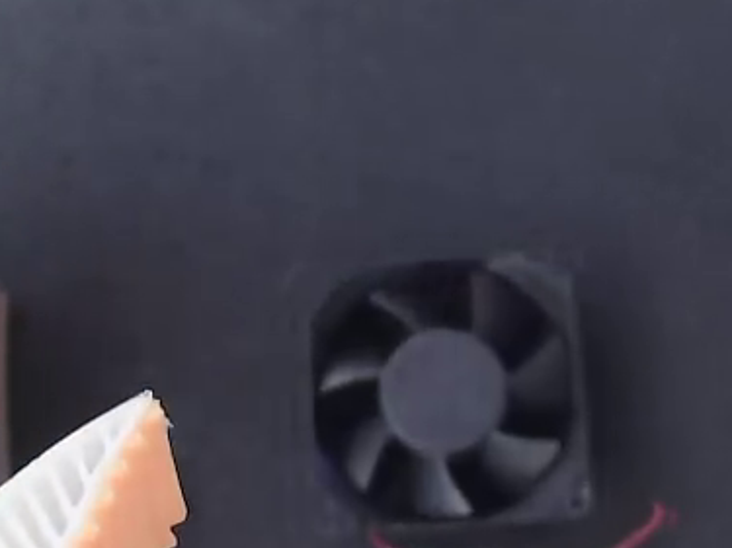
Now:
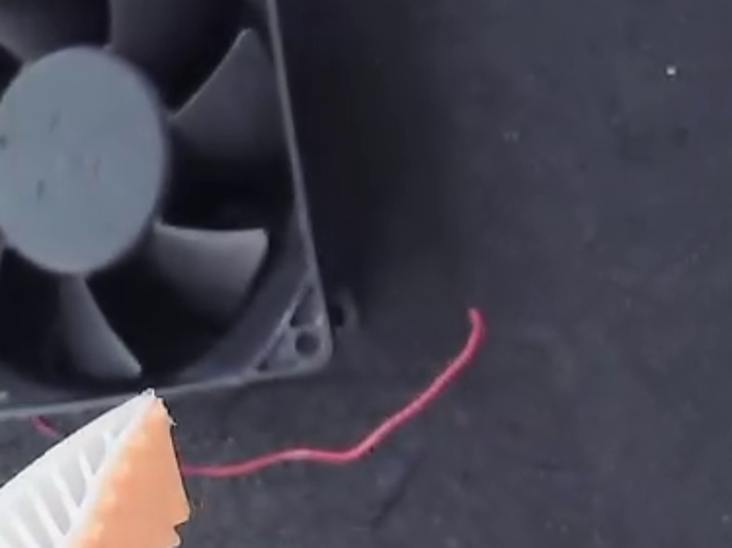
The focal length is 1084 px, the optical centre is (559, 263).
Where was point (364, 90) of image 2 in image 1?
[601, 380]
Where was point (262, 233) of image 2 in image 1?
[557, 441]
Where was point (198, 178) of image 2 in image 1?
[520, 409]
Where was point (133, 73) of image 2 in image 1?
[487, 349]
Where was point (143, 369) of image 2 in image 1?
[472, 511]
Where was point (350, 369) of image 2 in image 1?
[583, 529]
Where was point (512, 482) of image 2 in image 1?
out of view
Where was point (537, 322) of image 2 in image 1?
[690, 513]
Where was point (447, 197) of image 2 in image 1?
[645, 442]
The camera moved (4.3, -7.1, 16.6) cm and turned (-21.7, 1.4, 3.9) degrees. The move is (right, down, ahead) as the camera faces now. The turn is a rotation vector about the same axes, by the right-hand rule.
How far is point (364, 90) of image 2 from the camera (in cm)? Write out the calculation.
Same point in image 1: (601, 380)
Lens distortion: small
With the camera's turn undone = (601, 380) rotated by (21.7, -1.4, -3.9) degrees = (569, -40)
Shift in x = 569 - 364 = 205 px
Pixels from centre = 569 - 559 = 10 px
Depth = (focal length * move right - pixels from centre * move ahead) / shift = (1084 * 4.3 - 10 * 16.6) / 205 = (4661.2 - 166) / 205 = 4495.2 / 205 = 21.9 cm
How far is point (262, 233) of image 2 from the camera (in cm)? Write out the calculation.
Same point in image 1: (557, 441)
Lens distortion: too large to triangulate
Estimated depth ~ 18.7 cm
